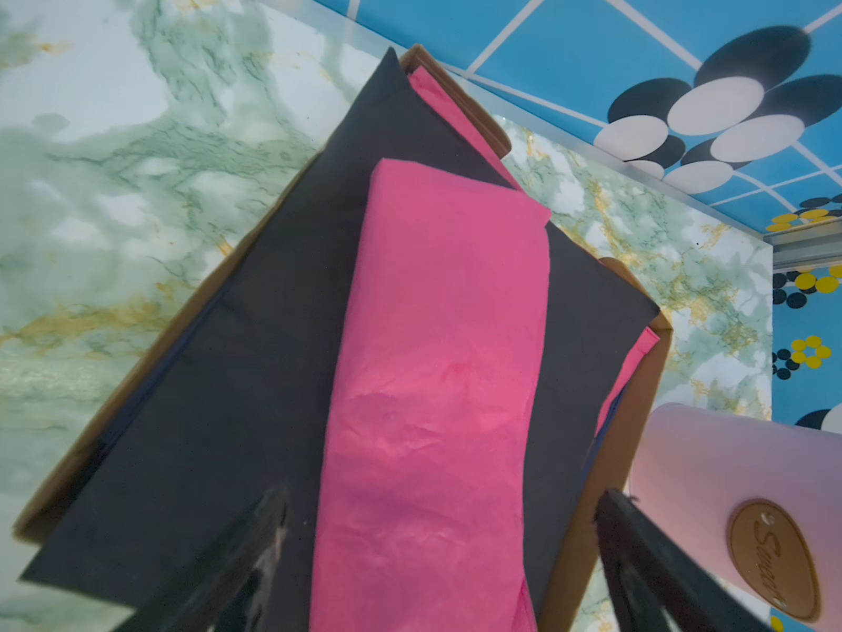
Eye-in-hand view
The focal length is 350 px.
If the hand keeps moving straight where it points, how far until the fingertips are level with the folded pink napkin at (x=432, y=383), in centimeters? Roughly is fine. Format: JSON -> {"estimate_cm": 5}
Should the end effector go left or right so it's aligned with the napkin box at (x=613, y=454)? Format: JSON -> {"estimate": "right"}
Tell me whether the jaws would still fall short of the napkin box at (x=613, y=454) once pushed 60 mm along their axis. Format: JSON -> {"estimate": true}
